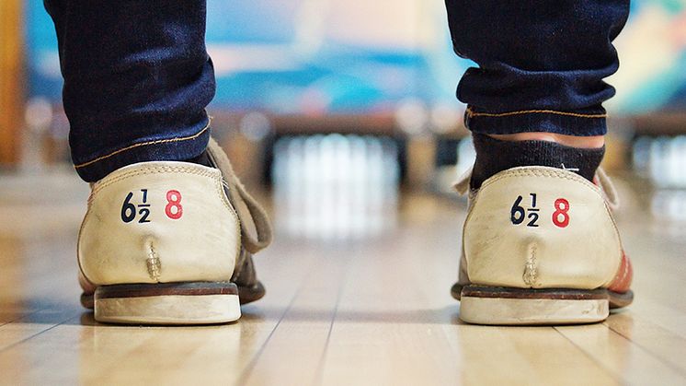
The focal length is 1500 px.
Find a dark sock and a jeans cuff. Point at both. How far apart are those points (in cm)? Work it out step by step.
Dark sock: pixel (531, 157), depth ≈ 72.6 cm
Jeans cuff: pixel (146, 153), depth ≈ 71.1 cm
Offset in the image plane ≈ 18.4 cm
Depth offset = 72.6 − 71.1 = 1.5 cm
Straight-line distance = √(offset in the image plane² + depth offset²) = √(18.4² + 1.5²) = 18.5 cm
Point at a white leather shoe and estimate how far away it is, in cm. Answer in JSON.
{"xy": [170, 243], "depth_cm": 70.3}
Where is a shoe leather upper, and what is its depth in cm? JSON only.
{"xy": [541, 231], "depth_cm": 71.1}
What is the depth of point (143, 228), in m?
0.703
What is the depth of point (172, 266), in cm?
70.0
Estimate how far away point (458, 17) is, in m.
0.733
